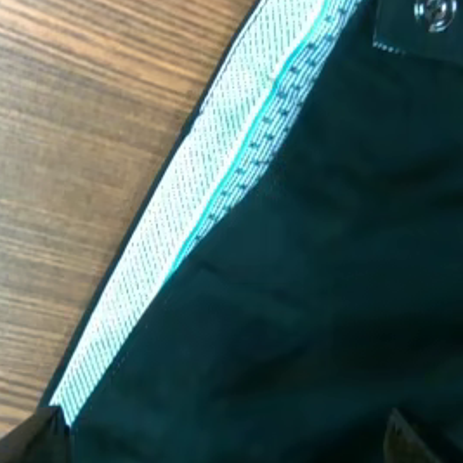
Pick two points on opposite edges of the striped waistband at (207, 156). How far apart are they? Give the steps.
Actual span ≈ 3.0 cm
Opposite edges: (182, 142), (253, 183)
Apparent span = √((253 - 182)² + (183 - 142)²) = 82 px
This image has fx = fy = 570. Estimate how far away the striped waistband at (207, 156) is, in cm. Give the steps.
Distance = focal length × actual span / apparent span = 570 × 3.0 / 82 = 20.9 cm
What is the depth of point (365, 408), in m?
0.24
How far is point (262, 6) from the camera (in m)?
0.19
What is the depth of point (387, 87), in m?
0.21
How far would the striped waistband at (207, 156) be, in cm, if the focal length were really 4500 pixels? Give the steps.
Distance = focal length × actual span / apparent span = 4500 × 3.0 / 82 = 164.6 cm
